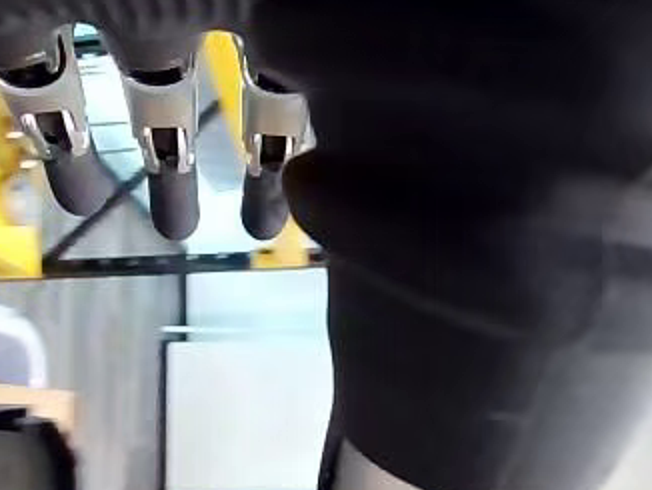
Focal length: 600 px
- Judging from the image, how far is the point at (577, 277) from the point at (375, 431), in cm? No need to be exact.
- It's about 3cm.
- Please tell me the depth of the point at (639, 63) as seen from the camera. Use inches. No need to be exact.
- The point at (639, 63) sits about 2in away.
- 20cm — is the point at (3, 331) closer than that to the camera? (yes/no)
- no
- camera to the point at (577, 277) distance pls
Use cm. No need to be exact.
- That's 6cm.
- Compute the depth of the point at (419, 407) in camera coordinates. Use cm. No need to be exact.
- That's 7cm.
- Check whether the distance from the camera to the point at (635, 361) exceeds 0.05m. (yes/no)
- yes
